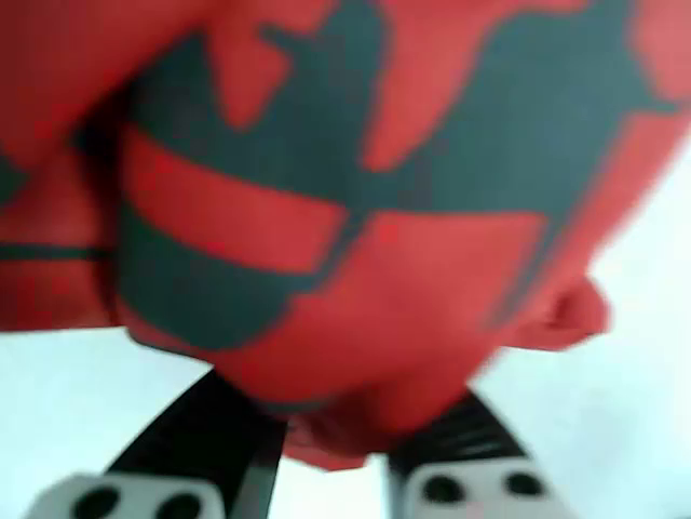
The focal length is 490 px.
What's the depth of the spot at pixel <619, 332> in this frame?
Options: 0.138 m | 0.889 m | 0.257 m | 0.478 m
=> 0.138 m
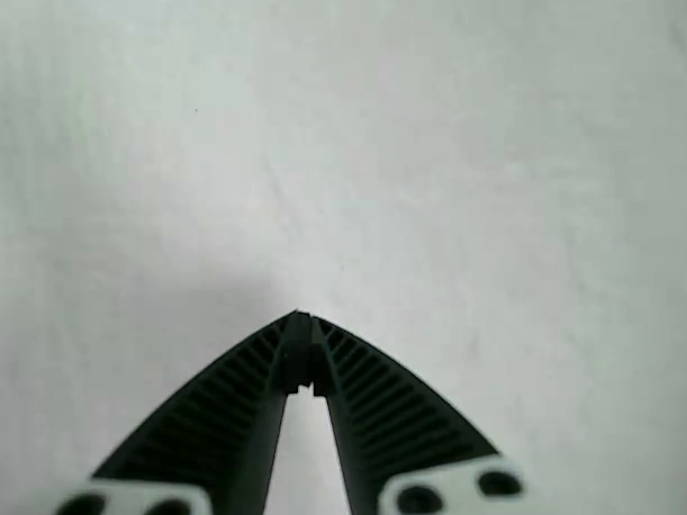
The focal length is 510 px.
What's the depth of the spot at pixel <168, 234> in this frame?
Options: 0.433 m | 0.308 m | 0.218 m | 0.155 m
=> 0.155 m
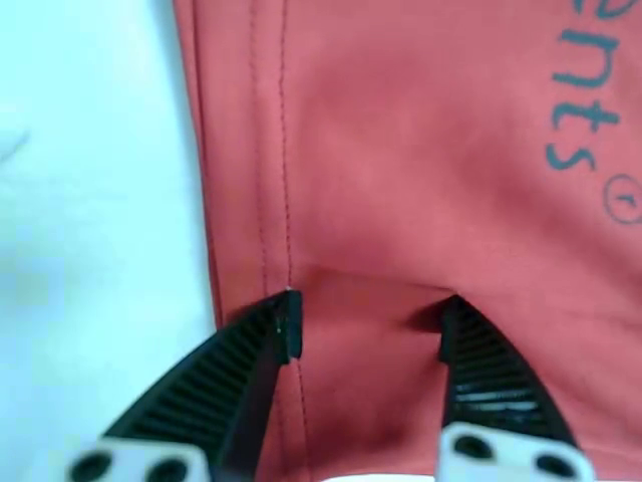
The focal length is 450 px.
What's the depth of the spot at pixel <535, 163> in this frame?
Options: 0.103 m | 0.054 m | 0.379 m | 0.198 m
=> 0.103 m
